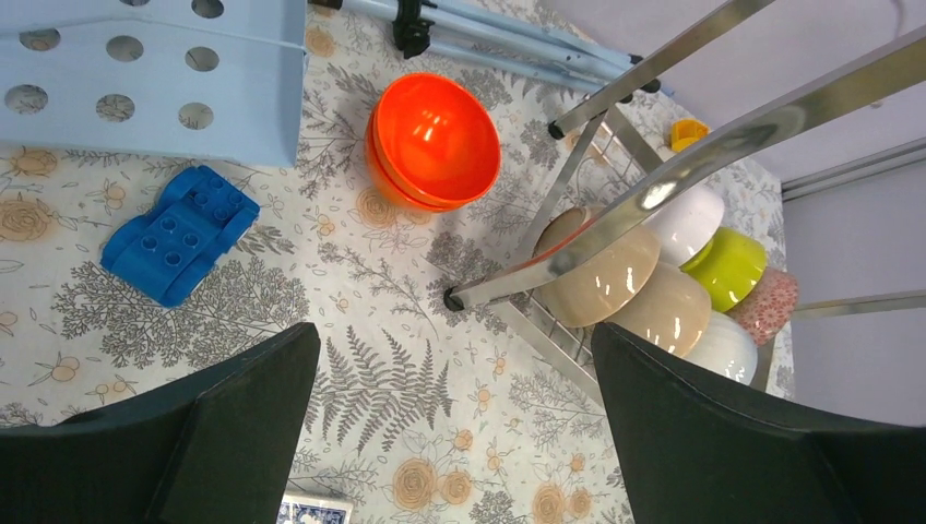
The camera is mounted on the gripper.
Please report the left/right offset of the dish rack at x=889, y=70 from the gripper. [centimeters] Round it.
Right: 18 cm
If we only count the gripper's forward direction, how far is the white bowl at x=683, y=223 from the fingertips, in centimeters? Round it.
24 cm
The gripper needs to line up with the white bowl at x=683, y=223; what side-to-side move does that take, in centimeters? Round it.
Right: 21 cm
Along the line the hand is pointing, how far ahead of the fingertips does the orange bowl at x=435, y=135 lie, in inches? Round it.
10 in
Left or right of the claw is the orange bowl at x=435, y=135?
Left
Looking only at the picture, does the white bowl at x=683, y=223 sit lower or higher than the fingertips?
Higher
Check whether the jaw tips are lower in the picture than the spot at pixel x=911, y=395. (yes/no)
No
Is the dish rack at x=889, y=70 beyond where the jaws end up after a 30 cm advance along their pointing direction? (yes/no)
No
